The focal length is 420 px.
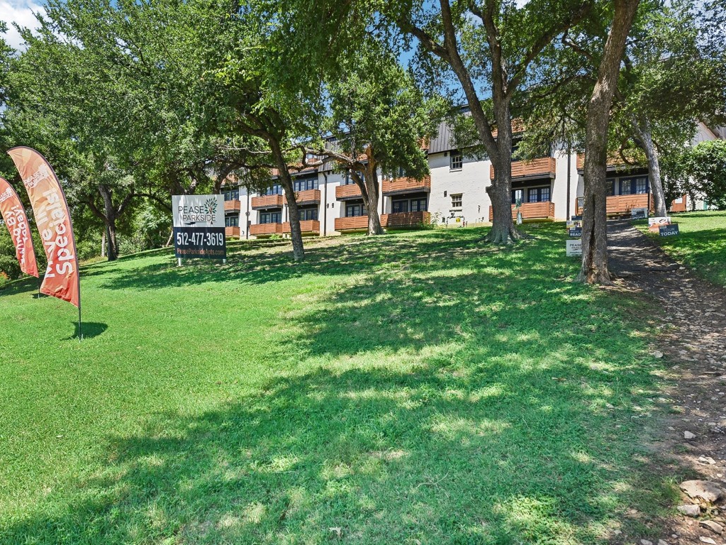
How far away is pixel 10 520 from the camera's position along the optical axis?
9.02 feet

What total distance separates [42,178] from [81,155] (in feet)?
57.9

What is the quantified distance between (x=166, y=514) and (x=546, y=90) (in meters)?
19.2

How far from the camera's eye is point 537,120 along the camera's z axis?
65.7 ft

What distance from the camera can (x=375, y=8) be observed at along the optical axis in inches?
491

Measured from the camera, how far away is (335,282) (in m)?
10.8

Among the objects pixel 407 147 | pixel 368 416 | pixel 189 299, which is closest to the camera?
pixel 368 416

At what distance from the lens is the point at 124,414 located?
14.1ft

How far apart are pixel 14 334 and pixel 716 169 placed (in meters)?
37.5

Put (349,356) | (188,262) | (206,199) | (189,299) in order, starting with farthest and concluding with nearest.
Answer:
(188,262)
(206,199)
(189,299)
(349,356)

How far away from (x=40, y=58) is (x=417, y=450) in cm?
2423

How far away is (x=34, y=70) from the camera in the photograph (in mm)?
18710

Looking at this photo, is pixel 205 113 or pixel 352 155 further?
pixel 352 155

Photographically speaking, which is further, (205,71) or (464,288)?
(205,71)

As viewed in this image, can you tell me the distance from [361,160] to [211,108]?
21979mm

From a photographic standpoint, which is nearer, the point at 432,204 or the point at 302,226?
the point at 432,204

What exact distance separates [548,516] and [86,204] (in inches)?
1312

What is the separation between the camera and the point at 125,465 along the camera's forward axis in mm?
3354

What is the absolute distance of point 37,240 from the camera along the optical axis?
157 ft

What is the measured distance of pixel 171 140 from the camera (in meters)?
14.3

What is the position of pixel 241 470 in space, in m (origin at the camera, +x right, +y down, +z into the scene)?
(-0.94, 1.52, 3.19)

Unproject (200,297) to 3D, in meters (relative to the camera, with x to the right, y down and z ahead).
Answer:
(-4.12, 0.64, 10.51)

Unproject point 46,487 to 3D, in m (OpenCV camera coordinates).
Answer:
(-2.40, 1.63, 3.10)
